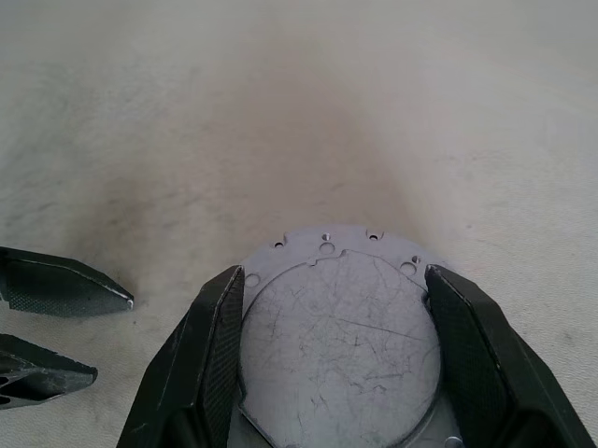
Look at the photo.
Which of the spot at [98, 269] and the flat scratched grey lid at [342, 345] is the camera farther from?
It would be the spot at [98, 269].

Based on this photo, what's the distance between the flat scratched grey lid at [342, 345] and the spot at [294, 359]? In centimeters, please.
I get 1.2 cm.

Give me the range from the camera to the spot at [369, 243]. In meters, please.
Its depth is about 0.108 m.

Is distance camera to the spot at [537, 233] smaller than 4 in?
no

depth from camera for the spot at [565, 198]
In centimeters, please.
Estimated at 14.9 cm.

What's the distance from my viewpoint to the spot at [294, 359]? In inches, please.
I'd estimate 3.5 in.

